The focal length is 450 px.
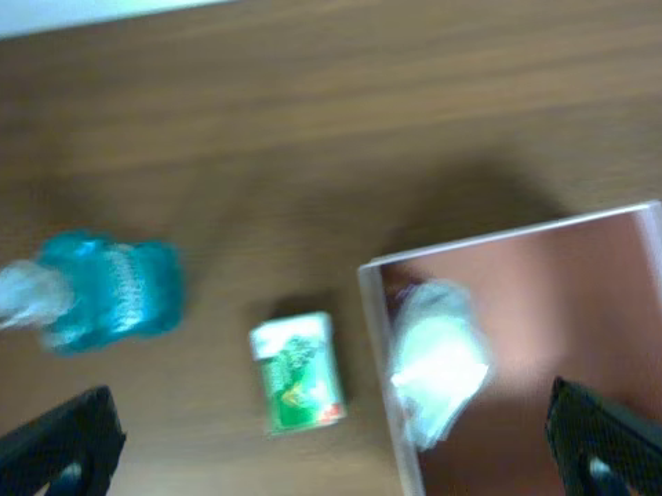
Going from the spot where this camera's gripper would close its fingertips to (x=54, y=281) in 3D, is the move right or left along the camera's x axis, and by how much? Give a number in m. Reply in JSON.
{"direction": "left", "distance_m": 0.164}

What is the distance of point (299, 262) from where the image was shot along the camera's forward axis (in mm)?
399

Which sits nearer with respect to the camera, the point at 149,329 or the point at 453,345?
the point at 453,345

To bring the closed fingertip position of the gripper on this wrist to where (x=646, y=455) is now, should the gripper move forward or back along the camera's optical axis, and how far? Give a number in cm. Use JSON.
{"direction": "back", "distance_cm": 3.0}

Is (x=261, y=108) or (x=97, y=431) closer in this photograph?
(x=97, y=431)

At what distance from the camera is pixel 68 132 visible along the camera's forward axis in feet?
1.423

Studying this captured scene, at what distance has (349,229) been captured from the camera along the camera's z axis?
1.304 feet

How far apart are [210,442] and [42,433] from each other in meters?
0.357

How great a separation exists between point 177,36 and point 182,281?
23.6cm

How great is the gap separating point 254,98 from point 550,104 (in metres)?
0.267

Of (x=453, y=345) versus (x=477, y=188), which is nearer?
(x=453, y=345)

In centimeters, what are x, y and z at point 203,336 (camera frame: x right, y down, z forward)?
(-11.4, 8.0, 40.3)

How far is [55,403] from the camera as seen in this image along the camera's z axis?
41.2 cm

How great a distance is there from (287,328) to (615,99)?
34.6 cm

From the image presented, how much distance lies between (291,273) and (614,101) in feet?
1.054

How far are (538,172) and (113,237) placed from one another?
0.389 meters

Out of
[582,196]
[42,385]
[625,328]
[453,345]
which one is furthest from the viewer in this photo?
[42,385]

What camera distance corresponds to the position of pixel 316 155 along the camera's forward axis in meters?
0.406

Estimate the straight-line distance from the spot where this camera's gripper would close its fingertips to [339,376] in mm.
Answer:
303

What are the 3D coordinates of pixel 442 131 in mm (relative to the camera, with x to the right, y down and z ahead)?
(99, -104, 397)

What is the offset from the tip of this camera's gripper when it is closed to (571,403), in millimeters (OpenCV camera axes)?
(46, -4, -10)

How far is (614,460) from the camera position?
0.073 m

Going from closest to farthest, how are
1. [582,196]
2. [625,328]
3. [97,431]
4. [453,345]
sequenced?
[97,431] → [453,345] → [625,328] → [582,196]

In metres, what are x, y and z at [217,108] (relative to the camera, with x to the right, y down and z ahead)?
(-0.106, -0.131, 0.420)

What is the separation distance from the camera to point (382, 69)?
0.407 meters

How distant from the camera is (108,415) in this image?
3.61 inches

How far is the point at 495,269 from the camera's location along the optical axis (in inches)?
14.97
